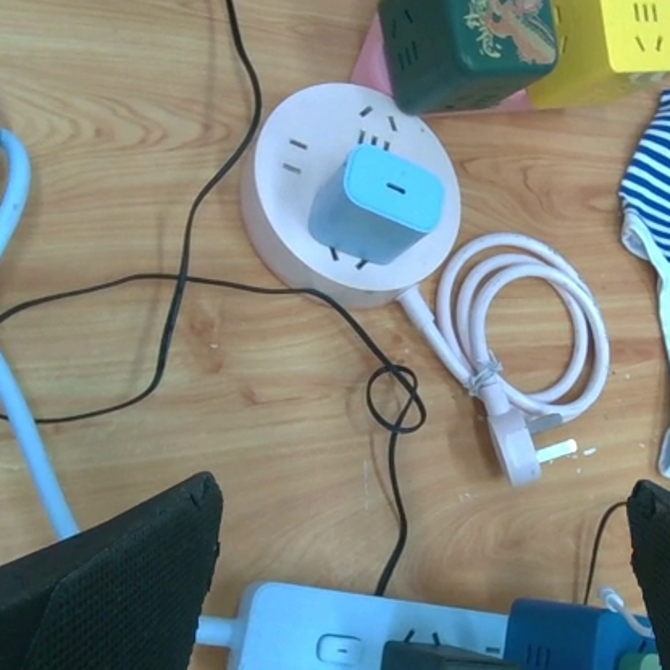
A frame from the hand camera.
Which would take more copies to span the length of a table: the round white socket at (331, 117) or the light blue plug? the light blue plug
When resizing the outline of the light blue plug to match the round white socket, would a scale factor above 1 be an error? no
